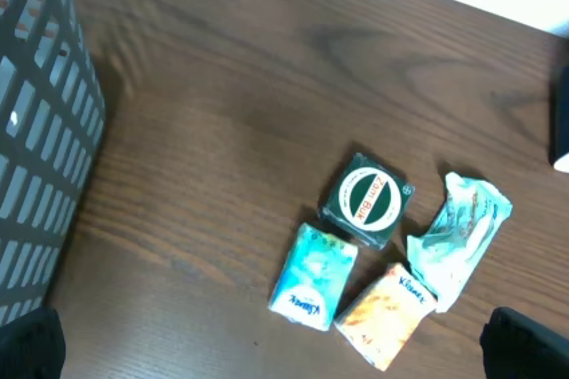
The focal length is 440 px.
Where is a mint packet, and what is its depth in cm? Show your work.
Location: (321, 257)
Endpoints: (296, 321), (330, 235)
Size in the image = √((330 - 296)² + (321 - 235)²) = 92 px
Real size ≈ 7.5 cm
Distance = focal length · real size / size in the image = 440 · 7.5 / 92 = 35.9 cm
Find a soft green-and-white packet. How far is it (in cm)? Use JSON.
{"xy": [443, 253], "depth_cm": 36.2}
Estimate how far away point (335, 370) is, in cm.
36.9
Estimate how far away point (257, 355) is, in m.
0.365
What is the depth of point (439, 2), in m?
0.463
